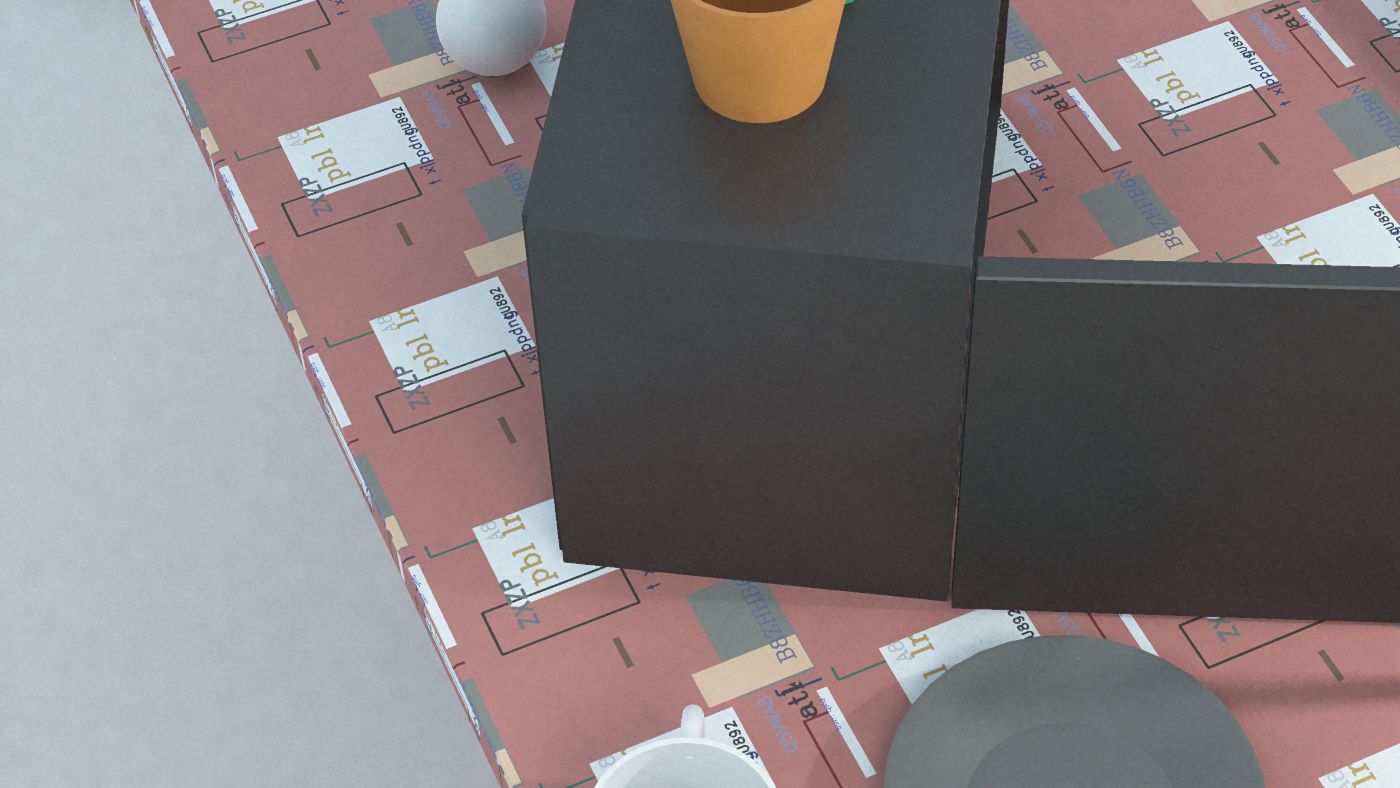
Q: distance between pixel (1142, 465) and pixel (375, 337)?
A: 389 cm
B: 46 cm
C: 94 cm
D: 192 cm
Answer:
B
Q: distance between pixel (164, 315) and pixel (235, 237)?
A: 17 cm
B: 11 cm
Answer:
B
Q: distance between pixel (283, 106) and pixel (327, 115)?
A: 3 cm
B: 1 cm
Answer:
A
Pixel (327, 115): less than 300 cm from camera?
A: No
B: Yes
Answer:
B
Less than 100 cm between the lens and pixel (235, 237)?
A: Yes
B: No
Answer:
B
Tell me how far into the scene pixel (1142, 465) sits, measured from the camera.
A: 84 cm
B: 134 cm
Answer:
B
